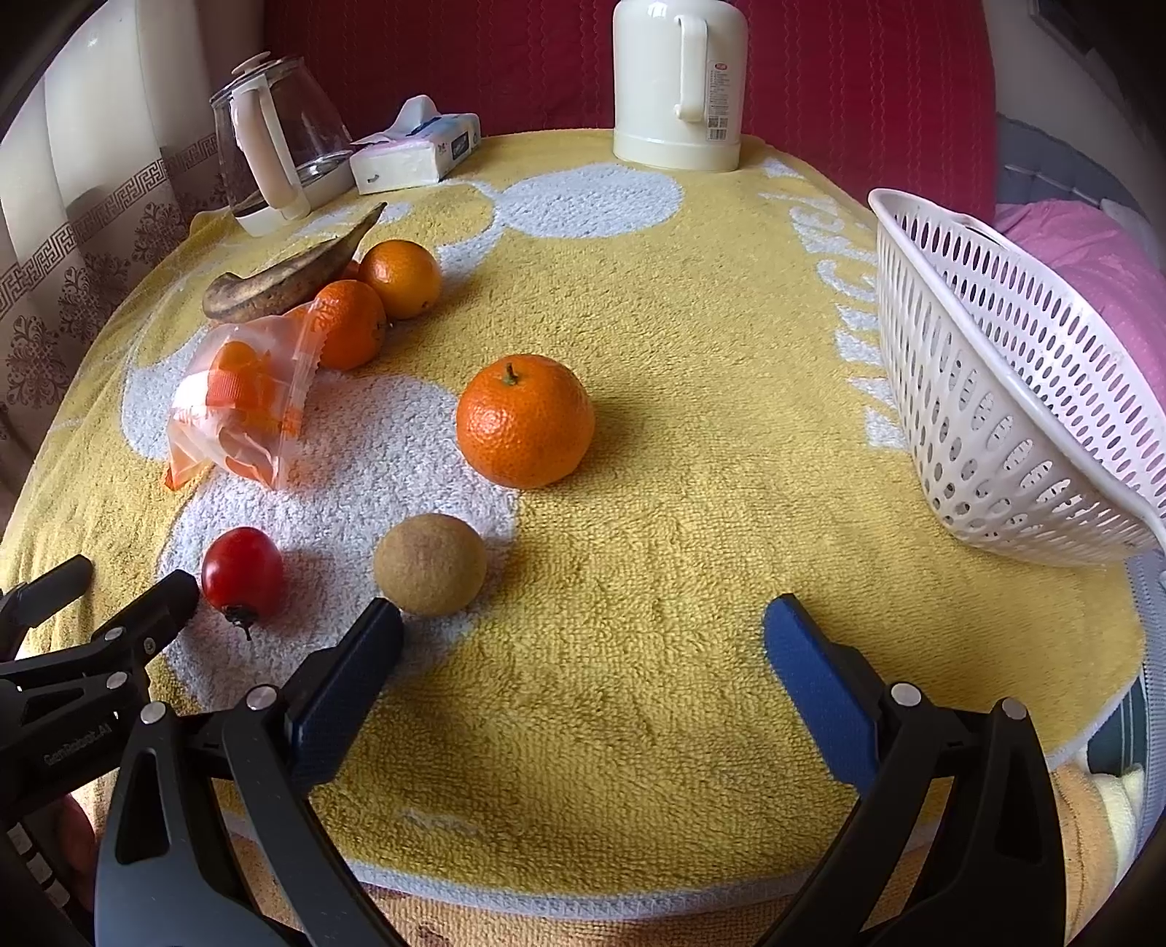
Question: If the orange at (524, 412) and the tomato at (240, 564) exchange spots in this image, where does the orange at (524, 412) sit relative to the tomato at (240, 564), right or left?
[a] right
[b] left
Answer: [b]

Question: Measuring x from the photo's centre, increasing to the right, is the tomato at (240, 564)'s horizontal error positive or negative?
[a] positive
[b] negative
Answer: [b]

